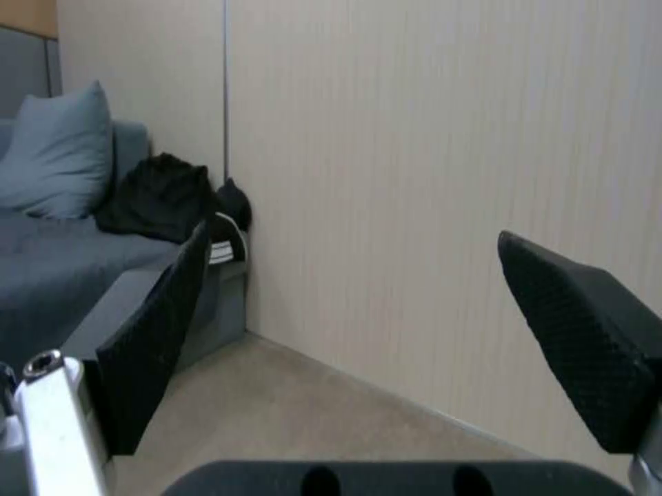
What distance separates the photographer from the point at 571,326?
9.1 centimetres

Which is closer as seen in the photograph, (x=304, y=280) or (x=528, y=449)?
(x=528, y=449)

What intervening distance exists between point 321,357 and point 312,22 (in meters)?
0.730

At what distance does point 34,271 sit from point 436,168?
2.860ft

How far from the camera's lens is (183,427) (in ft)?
2.571

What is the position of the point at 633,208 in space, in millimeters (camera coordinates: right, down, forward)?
(562, -56, 624)

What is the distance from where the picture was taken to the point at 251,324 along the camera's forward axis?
1193mm

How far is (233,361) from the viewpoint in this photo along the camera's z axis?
1035 millimetres

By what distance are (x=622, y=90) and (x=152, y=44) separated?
145.9 centimetres

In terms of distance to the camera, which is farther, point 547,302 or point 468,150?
point 468,150

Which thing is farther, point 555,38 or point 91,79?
point 91,79

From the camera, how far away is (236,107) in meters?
1.114

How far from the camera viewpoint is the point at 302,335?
3.528 ft

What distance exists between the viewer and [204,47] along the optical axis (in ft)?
3.801

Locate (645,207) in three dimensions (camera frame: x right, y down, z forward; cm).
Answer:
(57.5, -5.7, 61.5)

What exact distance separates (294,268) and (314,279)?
0.255 ft

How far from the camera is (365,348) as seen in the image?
3.140ft
